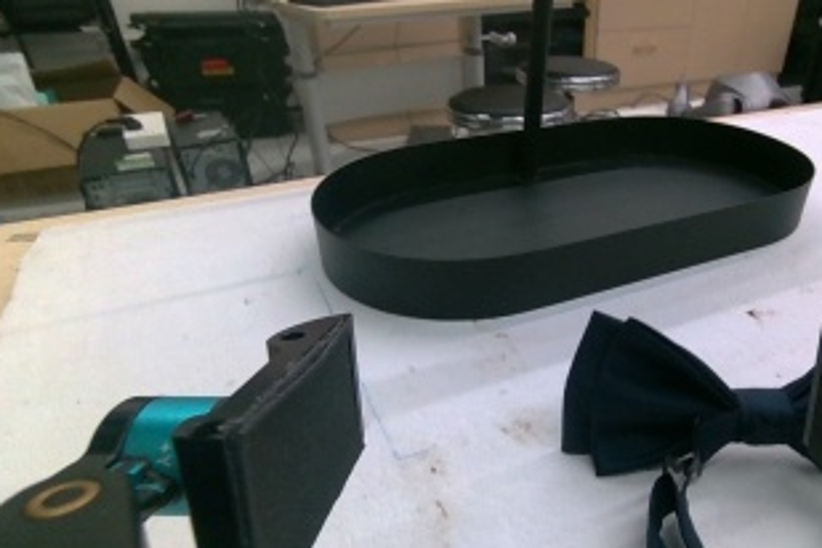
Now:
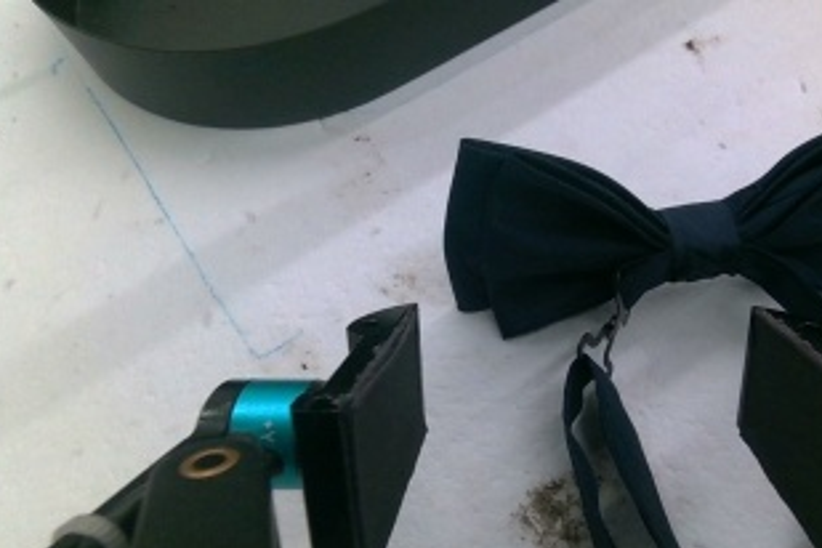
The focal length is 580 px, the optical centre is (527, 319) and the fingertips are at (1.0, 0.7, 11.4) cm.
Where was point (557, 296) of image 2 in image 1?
[644, 446]
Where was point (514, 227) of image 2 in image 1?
[621, 378]
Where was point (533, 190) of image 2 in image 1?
[640, 350]
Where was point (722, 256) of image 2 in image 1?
[779, 422]
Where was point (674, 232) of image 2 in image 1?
[741, 399]
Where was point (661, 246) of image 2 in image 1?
[731, 406]
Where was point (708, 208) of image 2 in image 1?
[768, 391]
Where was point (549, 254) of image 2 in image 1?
[644, 403]
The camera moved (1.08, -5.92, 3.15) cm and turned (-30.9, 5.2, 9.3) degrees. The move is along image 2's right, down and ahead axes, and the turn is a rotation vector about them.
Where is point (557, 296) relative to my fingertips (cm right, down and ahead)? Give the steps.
Same point in image 1: (644, 446)
Lens distortion: small
Corrected for the turn = (644, 446) rotated by (30.9, -5.2, -9.3) degrees = (585, 109)
Shift in y = 109 - 296 = -187 px
Pixels from centre = 109 - 319 = -210 px
Depth = (focal length * move down - pixels from centre * move ahead) / shift = (580 * (-5.92) - (-210) * 3.15) / (-187) = (-3433.6 - (-661.5)) / (-187) = -2772.1 / (-187) = 14.8 cm
Right of the camera = (x - centre x) * depth / focal length = (557 - 527) * 14.8 / 580 = 0.8 cm
Down from the camera = (y - centre y) * depth / focal length = (296 - 319) * 14.8 / 580 = -0.6 cm
From the fingertips = (right, down, depth) - fingertips = (0.8, -0.6, 14.8) - (1.0, 0.7, 11.4) = (-0.2, -1.3, 3.4) cm
Is that point where the fingertips would close? no
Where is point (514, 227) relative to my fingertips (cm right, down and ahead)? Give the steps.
Same point in image 1: (621, 378)
Lens distortion: small
Corrected for the turn = (621, 378) rotated by (30.9, -5.2, -9.3) degrees = (555, 36)
Shift in y = 36 - 227 = -191 px
Pixels from centre = 36 - 319 = -283 px
Depth = (focal length * move down - pixels from centre * move ahead) / shift = (580 * (-5.92) - (-283) * 3.15) / (-191) = (-3433.6 - (-891.45)) / (-191) = -2542.15 / (-191) = 13.3 cm
Right of the camera = (x - centre x) * depth / focal length = (514 - 527) * 13.3 / 580 = -0.3 cm
Down from the camera = (y - centre y) * depth / focal length = (227 - 319) * 13.3 / 580 = -2.1 cm
From the fingertips = (right, down, depth) - fingertips = (-0.3, -2.1, 13.3) - (1.0, 0.7, 11.4) = (-1.3, -2.8, 1.9) cm
Is that point where the fingertips would close? no
